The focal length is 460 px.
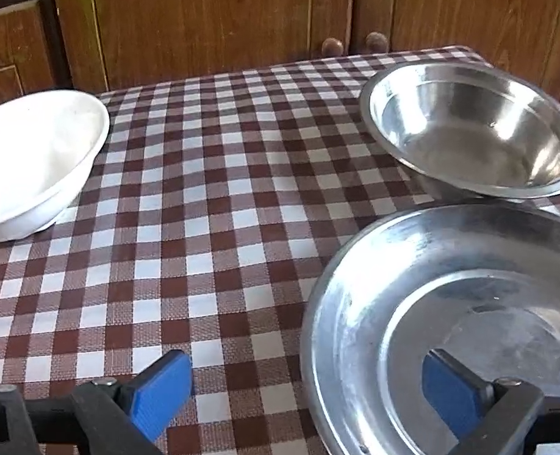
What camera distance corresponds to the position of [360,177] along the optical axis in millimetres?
317

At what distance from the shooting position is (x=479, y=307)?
0.757ft

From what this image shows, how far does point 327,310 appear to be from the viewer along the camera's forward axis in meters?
0.21

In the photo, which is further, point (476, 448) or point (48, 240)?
point (48, 240)

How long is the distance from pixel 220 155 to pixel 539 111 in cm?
25.1

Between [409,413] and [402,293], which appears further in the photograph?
[402,293]

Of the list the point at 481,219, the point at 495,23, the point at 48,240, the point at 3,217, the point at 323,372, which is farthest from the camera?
the point at 495,23

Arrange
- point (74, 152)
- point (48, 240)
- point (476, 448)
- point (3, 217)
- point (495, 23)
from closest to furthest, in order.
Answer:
1. point (476, 448)
2. point (3, 217)
3. point (48, 240)
4. point (74, 152)
5. point (495, 23)

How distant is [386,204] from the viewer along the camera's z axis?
0.30 m

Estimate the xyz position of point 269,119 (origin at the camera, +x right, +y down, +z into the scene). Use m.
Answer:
(-0.009, -0.090, 0.370)

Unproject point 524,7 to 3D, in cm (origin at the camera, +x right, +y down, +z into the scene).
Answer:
(34.1, -32.0, 52.4)

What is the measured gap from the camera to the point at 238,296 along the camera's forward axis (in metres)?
0.24

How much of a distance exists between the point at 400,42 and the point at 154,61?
1.057 ft

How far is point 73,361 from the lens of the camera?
211mm

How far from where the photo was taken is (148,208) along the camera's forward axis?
0.29m

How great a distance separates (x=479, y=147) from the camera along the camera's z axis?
0.33 meters

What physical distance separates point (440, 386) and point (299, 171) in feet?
0.73

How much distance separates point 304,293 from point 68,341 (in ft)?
0.43

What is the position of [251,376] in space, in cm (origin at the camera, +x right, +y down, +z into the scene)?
(-1.4, 7.0, 20.7)

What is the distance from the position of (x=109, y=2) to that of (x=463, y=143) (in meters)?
0.44

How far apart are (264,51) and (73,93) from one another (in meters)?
0.30

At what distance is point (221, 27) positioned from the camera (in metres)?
0.52

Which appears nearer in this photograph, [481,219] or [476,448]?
[476,448]
